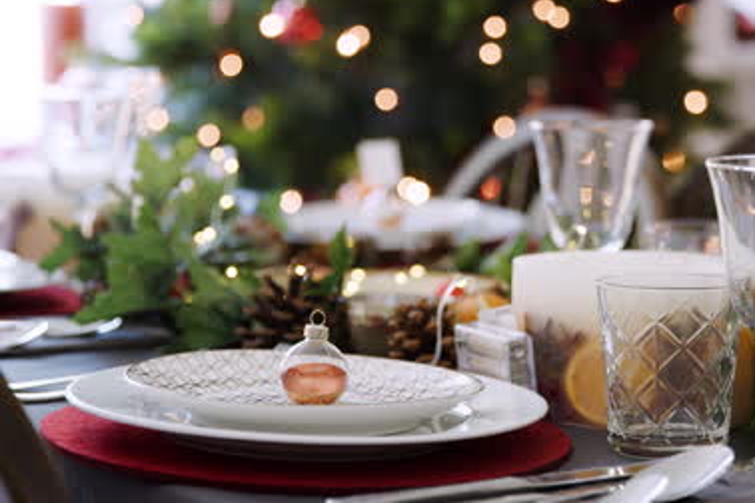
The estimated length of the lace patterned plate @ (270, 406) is 202 mm.
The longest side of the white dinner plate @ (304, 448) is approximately 262 mm.
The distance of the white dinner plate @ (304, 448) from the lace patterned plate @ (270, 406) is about 32 mm.
